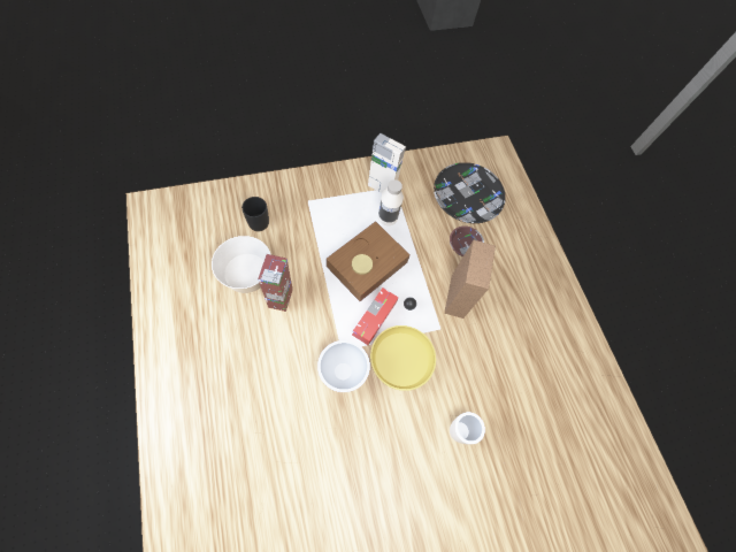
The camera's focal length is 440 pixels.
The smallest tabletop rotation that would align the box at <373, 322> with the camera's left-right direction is 57 degrees.
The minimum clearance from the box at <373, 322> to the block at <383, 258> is 1.4 centimetres.
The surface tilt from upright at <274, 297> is 0 degrees.
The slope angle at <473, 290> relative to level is 89 degrees.
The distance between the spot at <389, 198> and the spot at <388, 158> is 8.8 centimetres.
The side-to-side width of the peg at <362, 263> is 4.5 centimetres.
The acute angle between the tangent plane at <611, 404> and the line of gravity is 90 degrees.
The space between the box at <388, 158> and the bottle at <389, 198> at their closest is 3.1 centimetres.
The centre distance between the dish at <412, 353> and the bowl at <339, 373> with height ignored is 12.2 centimetres.
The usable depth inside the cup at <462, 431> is 6.5 centimetres.
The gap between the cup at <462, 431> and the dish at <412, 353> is 8.5 centimetres.
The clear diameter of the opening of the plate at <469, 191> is 16.8 centimetres.
